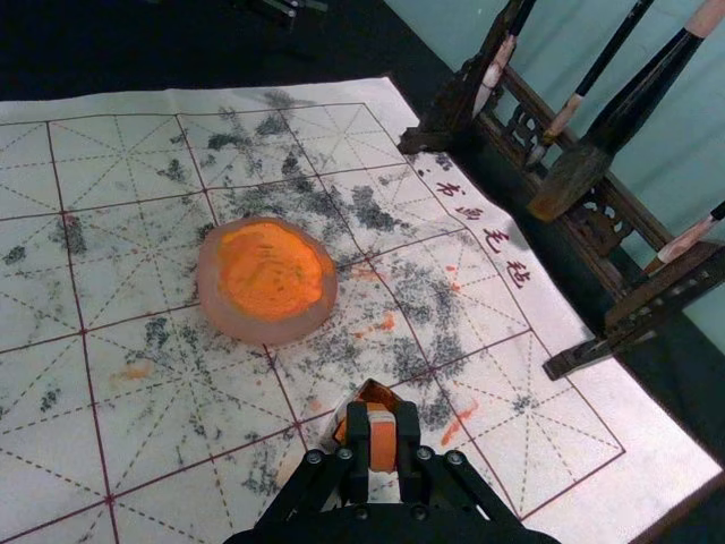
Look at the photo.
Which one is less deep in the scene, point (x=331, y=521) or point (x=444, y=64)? point (x=331, y=521)
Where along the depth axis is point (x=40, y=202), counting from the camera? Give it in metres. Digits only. 0.311
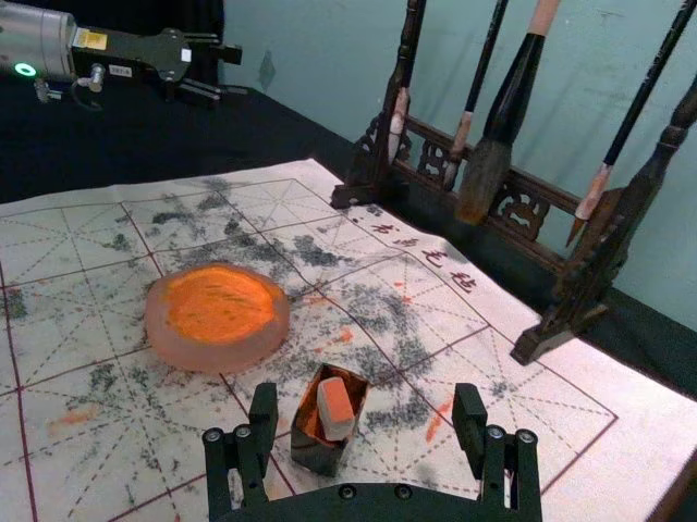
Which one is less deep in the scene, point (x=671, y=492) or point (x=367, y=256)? point (x=671, y=492)
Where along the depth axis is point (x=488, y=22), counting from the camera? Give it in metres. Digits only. 0.450
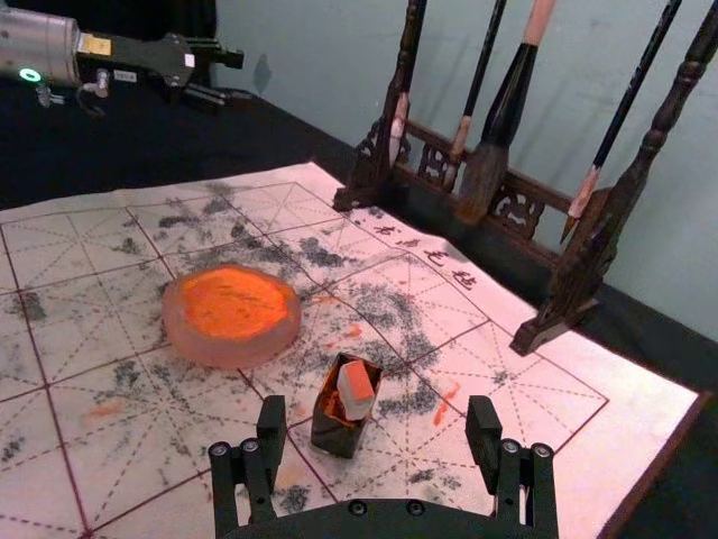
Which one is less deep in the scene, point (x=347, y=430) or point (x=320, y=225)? point (x=347, y=430)
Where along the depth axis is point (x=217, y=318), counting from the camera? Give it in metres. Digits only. 0.297
